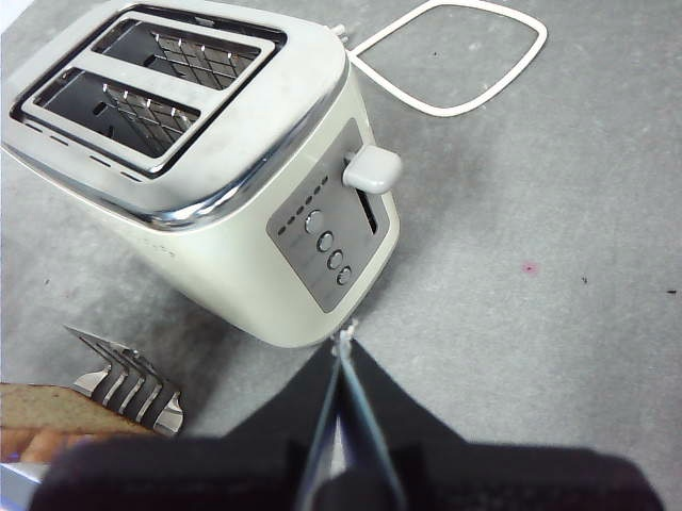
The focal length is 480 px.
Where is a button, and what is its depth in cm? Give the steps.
Location: (373, 169)
Endpoints: (349, 161), (397, 178)
Size in pixels = √((397 - 349)² + (178 - 161)²) = 51 px
True size ≈ 2.9 cm
Depth = focal length × true size / size in pixels = 480 × 2.9 / 51 = 27.3 cm
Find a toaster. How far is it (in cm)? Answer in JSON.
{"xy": [214, 139], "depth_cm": 24.0}
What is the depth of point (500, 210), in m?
0.389
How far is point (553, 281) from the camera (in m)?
0.346
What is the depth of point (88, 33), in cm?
34.0
